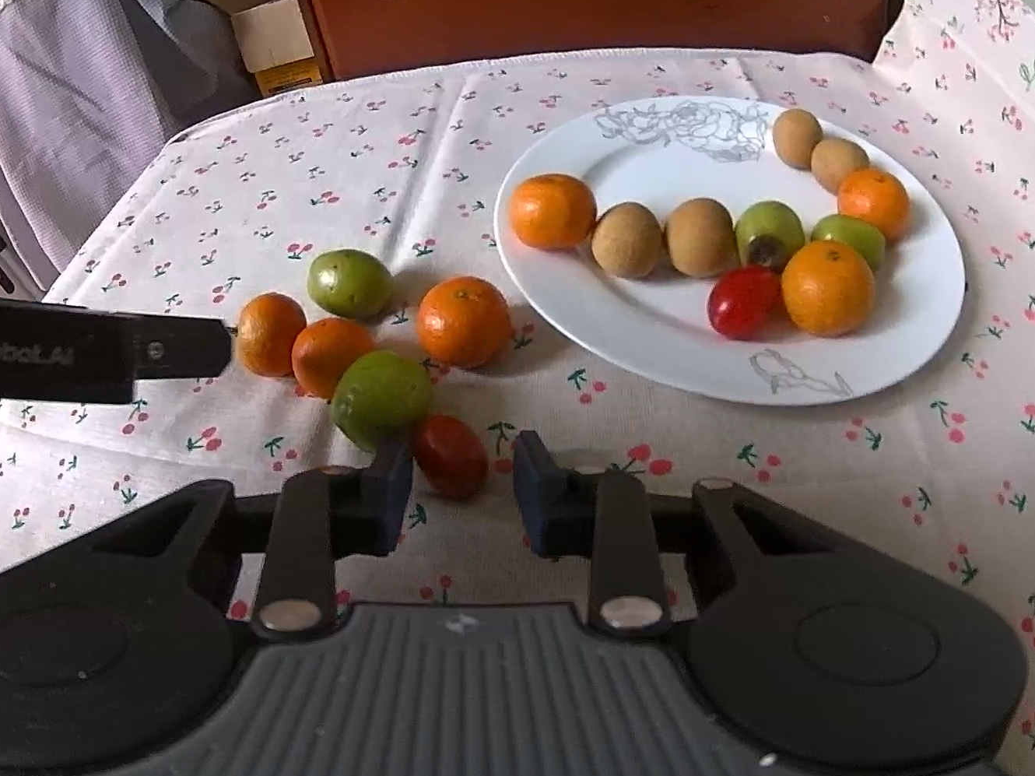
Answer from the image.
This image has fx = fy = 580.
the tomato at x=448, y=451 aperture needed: 2 centimetres
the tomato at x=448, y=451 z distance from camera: 16 centimetres
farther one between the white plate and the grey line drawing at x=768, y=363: the white plate
